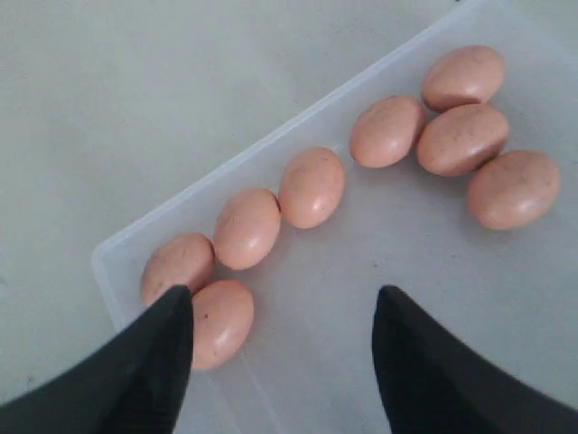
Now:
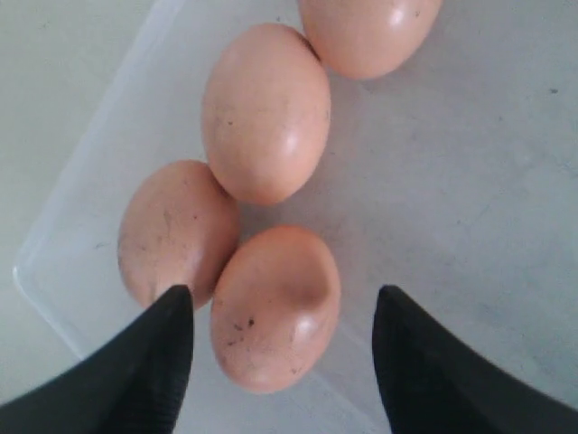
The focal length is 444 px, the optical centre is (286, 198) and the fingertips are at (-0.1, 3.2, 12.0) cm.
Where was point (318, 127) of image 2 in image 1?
[269, 239]
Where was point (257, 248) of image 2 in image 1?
[219, 285]
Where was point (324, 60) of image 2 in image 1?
[282, 211]
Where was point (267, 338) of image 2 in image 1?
[210, 328]
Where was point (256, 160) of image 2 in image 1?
[237, 242]
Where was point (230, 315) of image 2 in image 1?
[198, 309]
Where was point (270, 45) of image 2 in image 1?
[261, 196]
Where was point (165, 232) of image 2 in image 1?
[179, 259]
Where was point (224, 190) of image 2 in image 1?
[212, 255]
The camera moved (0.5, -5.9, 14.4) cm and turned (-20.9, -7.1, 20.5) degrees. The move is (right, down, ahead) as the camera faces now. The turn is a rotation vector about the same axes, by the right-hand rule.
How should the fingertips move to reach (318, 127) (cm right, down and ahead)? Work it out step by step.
In image 1: (269, 239)
Lens distortion: small
Without the rotation = (269, 239) rotated by (20.9, 7.1, -20.5) degrees = (310, 70)
Disparity in y = 70 − 127 = -57 px
Pixels from centre = 70 − 198 = -128 px
Depth = (focal length × move down − pixels from centre × move ahead) / disparity = (444 × (-5.9) − (-128) × 14.4) / (-57) = (-2619.6 − (-1843.2)) / (-57) = -776.4 / (-57) = 13.6 cm
Right of the camera = (x − centre x) × depth / focal length = (318 − 286) × 13.6 / 444 = 1.0 cm
Down from the camera = (y − centre y) × depth / focal length = (127 − 198) × 13.6 / 444 = -2.2 cm
From the fingertips = (right, down, depth) − fingertips = (1.0, -2.2, 13.6) − (-0.1, 3.2, 12.0) = (1.1, -5.4, 1.6) cm
Is that point where the fingertips would close? no
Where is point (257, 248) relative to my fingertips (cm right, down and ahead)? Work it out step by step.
In image 1: (219, 285)
Lens distortion: small
Without the rotation = (219, 285) rotated by (20.9, 7.1, -20.5) degrees = (280, 132)
Disparity in y = 132 − 248 = -116 px
Pixels from centre = 132 − 198 = -66 px
Depth = (focal length × move down − pixels from centre × move ahead) / disparity = (444 × (-5.9) − (-66) × 14.4) / (-116) = (-2619.6 − (-950.4)) / (-116) = -1669.2 / (-116) = 14.4 cm
Right of the camera = (x − centre x) × depth / focal length = (257 − 286) × 14.4 / 444 = -0.9 cm
Down from the camera = (y − centre y) × depth / focal length = (248 − 198) × 14.4 / 444 = 1.6 cm
From the fingertips = (right, down, depth) − fingertips = (-0.9, 1.6, 14.4) − (-0.1, 3.2, 12.0) = (-0.8, -1.6, 2.4) cm
Is that point where the fingertips would close? no
